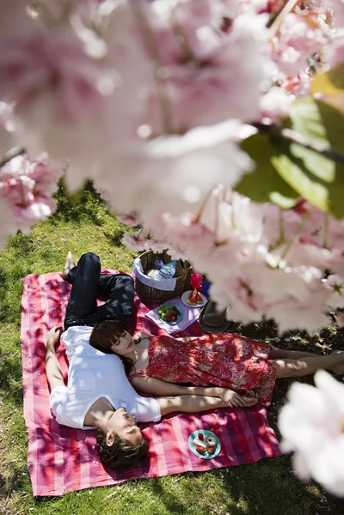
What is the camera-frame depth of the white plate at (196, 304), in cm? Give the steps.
Edges: (180, 298), (206, 298)
True size across the view ≈ 20.9 cm
Size in the image = 206 - 180 = 26 px
Focal length ≈ 460 px
Distance from the camera = focal length * true size / size in the image = 460 * 20.9 / 26 = 369.8 cm
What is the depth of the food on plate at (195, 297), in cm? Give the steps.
Edges: (194, 288), (194, 305)
True size across the view ≈ 13.6 cm
Size in the image = 305 - 288 = 17 px
Distance from the camera = focal length * true size / size in the image = 460 * 13.6 / 17 = 368.0 cm
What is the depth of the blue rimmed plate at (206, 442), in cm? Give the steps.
Edges: (188, 445), (221, 445)
True size across the view ≈ 20.2 cm
Size in the image = 221 - 188 = 33 px
Distance from the camera = focal length * true size / size in the image = 460 * 20.2 / 33 = 281.6 cm
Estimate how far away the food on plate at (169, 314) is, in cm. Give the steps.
Edges: (158, 313), (181, 313)
True size across the view ≈ 17.9 cm
Size in the image = 181 - 158 = 23 px
Distance from the camera = focal length * true size / size in the image = 460 * 17.9 / 23 = 358.0 cm
